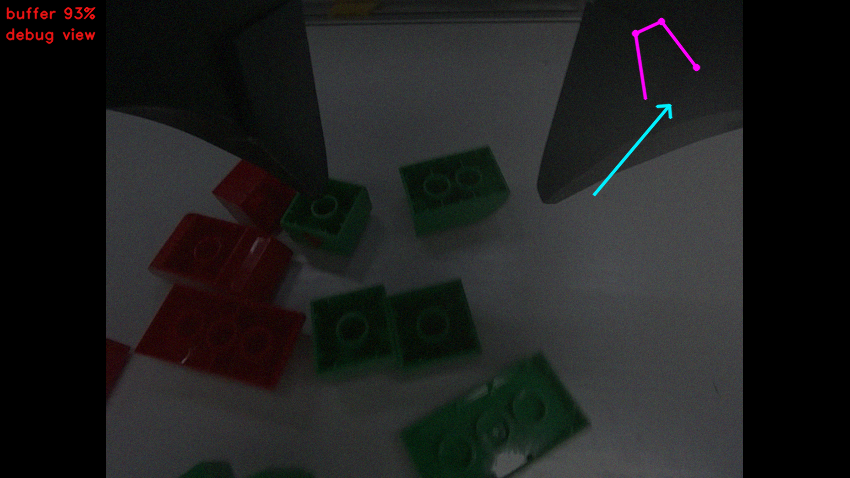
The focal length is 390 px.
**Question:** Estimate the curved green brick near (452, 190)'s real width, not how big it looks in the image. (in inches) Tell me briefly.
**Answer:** 1.9 inches, roughly.

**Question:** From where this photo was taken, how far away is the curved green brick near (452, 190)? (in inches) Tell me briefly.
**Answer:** Looks like 7.5 inches.

